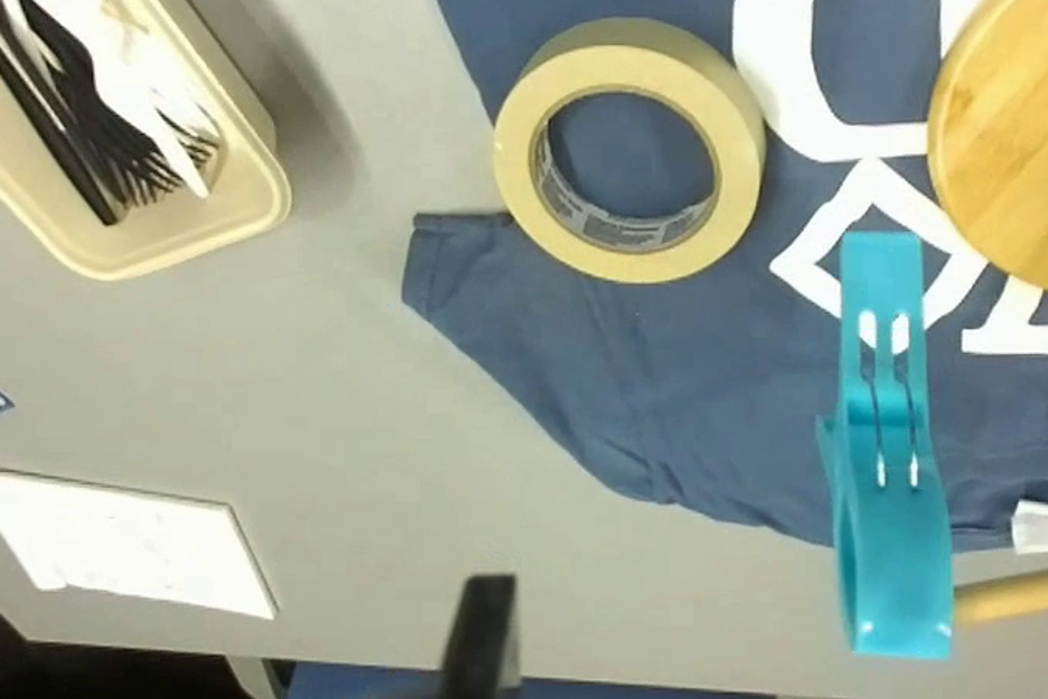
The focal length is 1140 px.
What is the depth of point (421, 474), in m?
0.72
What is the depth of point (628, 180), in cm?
50.4
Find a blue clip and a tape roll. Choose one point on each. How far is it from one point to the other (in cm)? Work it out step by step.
Blue clip: at (895, 536), depth ≈ 27.1 cm
Tape roll: at (618, 55), depth ≈ 43.8 cm
Gap across the image ≈ 18.6 cm
Depth gap = 43.8 - 27.1 = 16.7 cm
Total distance = √(gap across the image² + depth gap²) = √(18.6² + 16.7²) = 25.0 cm
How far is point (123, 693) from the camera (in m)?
2.34
